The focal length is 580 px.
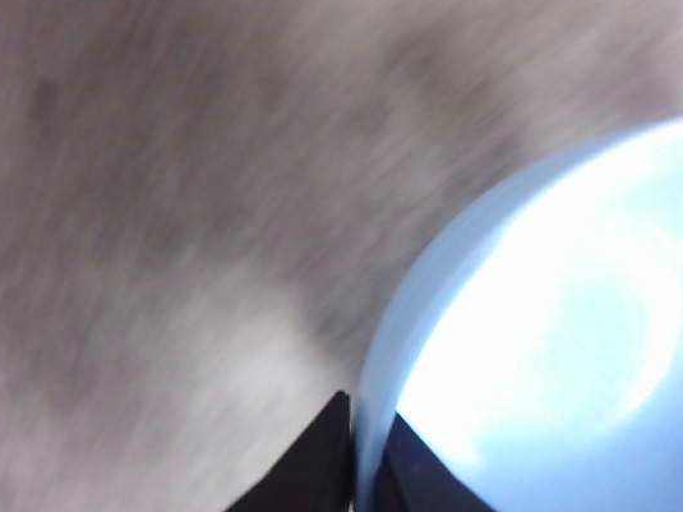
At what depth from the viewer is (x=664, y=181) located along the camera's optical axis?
0.140 metres

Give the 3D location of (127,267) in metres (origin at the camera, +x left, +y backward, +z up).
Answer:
(0.049, -0.135, -0.003)

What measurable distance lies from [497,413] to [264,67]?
11.6 cm

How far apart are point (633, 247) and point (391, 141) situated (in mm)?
73

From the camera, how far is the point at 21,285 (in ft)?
0.422

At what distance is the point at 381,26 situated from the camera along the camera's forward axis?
0.143 metres

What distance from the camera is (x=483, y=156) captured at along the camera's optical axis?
16.2cm

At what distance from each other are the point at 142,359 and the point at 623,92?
15.5 cm

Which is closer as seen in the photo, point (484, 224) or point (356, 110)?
point (484, 224)

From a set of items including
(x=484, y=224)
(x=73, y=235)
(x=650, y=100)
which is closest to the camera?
(x=484, y=224)

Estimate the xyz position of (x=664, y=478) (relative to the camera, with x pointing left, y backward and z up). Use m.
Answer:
(-0.091, -0.160, -0.063)

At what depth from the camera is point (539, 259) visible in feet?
0.522

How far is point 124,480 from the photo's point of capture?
0.146m

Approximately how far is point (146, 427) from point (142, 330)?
2.6 centimetres

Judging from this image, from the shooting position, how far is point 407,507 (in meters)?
0.077

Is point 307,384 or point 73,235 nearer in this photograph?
point 73,235

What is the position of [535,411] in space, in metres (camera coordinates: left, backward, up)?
(-0.059, -0.173, -0.047)

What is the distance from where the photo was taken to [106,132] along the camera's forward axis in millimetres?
128

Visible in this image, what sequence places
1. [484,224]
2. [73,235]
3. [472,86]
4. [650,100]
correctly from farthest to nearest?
1. [650,100]
2. [472,86]
3. [73,235]
4. [484,224]

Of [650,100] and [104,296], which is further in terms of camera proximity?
[650,100]

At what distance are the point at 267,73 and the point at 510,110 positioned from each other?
0.225 ft

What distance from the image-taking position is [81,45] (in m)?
0.122

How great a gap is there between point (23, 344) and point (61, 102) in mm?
54
